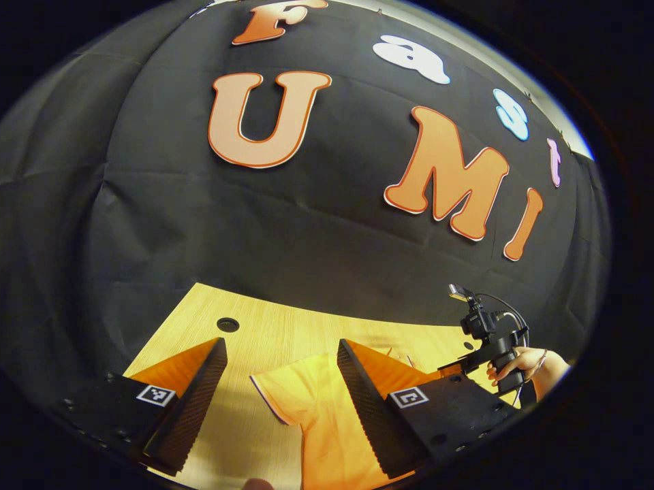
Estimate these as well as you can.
Locate the tabletop with one point. Answer missing if you can't see it.
(284, 330)
Find an orange shirt. Give the pixel, then the depth in cm. Answer missing if you can't see it.
(317, 415), 26.5 cm
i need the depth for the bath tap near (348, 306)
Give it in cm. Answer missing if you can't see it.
missing
